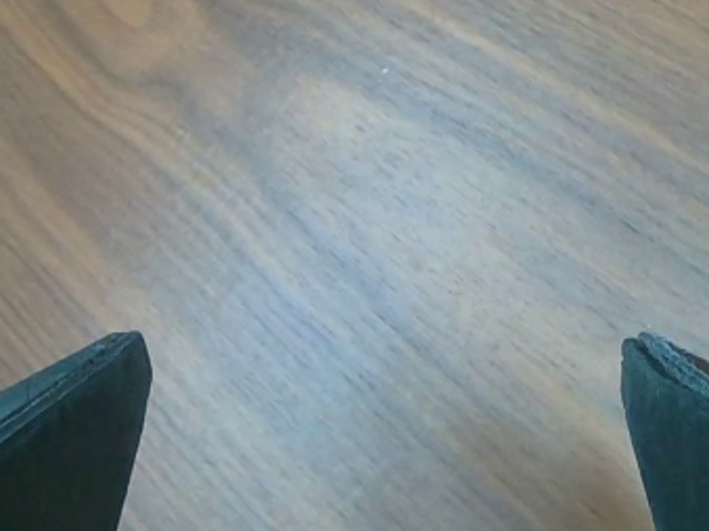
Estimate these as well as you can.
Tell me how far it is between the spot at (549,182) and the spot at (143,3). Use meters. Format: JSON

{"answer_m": 0.169}

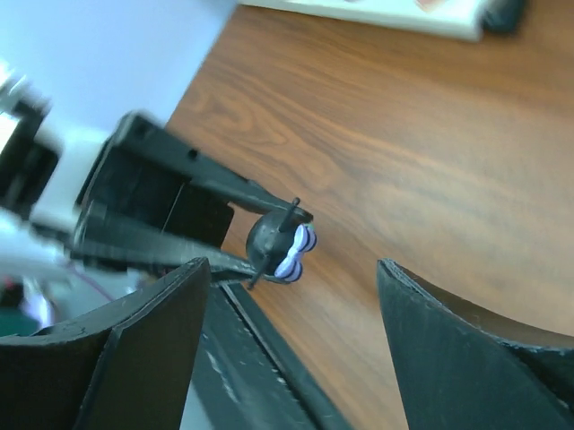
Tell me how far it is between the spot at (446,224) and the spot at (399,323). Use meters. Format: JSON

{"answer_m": 0.222}

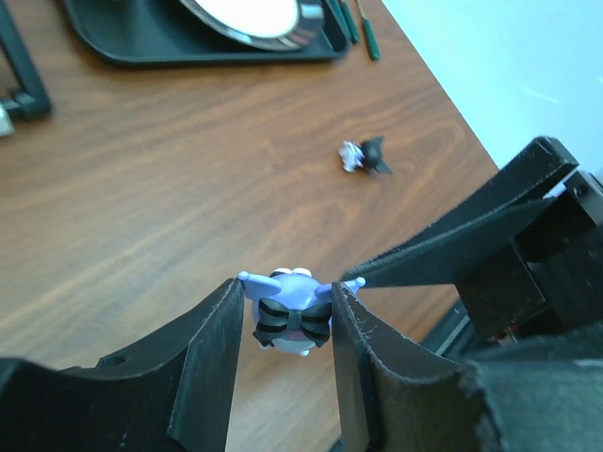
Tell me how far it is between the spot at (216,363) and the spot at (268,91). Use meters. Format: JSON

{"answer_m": 0.398}

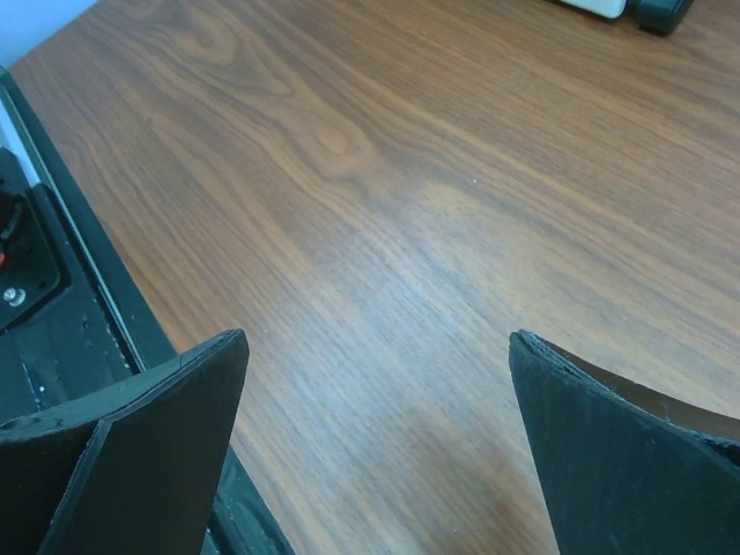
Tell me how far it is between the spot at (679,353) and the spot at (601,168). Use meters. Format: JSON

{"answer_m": 0.114}

